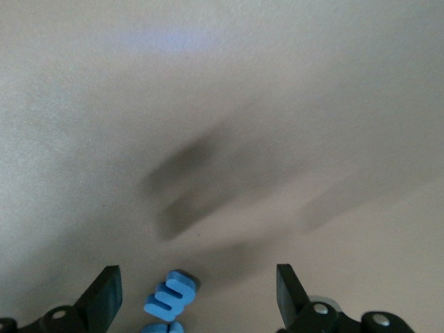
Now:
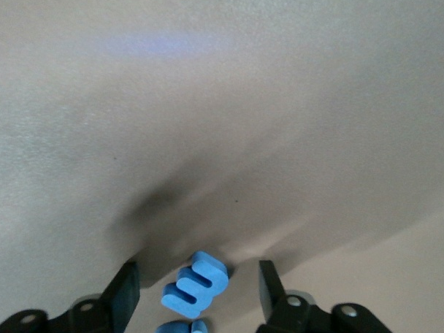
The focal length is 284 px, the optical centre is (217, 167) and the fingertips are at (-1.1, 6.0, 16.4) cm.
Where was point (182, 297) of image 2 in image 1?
[159, 305]
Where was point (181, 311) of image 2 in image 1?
[159, 316]
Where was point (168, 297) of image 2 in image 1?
[148, 305]
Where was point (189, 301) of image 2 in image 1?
[166, 309]
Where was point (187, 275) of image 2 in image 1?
[163, 289]
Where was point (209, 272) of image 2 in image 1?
[180, 288]
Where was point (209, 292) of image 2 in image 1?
[181, 302]
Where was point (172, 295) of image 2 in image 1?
[152, 304]
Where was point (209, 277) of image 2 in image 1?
[181, 292]
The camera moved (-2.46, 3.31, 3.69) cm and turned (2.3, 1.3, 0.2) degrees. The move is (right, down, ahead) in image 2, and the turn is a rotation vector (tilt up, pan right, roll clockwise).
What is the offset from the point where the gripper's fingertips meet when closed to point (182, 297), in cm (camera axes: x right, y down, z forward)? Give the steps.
In image 1: (159, 305)
Lens distortion: small
Without the rotation = (159, 305) rotated by (-2.3, -1.3, -0.2) degrees = (151, 320)
Parallax in x = 151 - 182 = -31 px
Pixels from centre = 151 - 217 = -66 px
Depth = (focal length · move right - pixels from centre · move ahead) / parallax = (284 · (-2.46) - (-66) · 3.69) / (-31) = (-698.64 - (-243.54)) / (-31) = -455.1 / (-31) = 14.7 cm
Right of the camera = (x - centre x) · depth / focal length = (182 - 217) · 14.7 / 284 = -1.8 cm
Down from the camera = (y - centre y) · depth / focal length = (297 - 167) · 14.7 / 284 = 6.7 cm
Offset = (right, down, depth) - fingertips = (-1.8, 6.7, 14.7) - (-1.1, 6.0, 16.4) = (-0.7, 0.7, -1.7) cm
Is that point where the fingertips would close? yes
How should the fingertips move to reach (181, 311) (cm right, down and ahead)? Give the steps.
In image 1: (159, 316)
Lens distortion: small
Without the rotation = (159, 316) rotated by (-2.3, -1.3, -0.2) degrees = (151, 332)
Parallax in x = 151 - 181 = -30 px
Pixels from centre = 151 - 217 = -66 px
Depth = (focal length · move right - pixels from centre · move ahead) / parallax = (284 · (-2.46) - (-66) · 3.69) / (-30) = (-698.64 - (-243.54)) / (-30) = -455.1 / (-30) = 15.2 cm
Right of the camera = (x - centre x) · depth / focal length = (181 - 217) · 15.2 / 284 = -1.9 cm
Down from the camera = (y - centre y) · depth / focal length = (311 - 167) · 15.2 / 284 = 7.7 cm
Offset = (right, down, depth) - fingertips = (-1.9, 7.7, 15.2) - (-1.1, 6.0, 16.4) = (-0.8, 1.7, -1.2) cm
Is that point where the fingertips would close? maybe
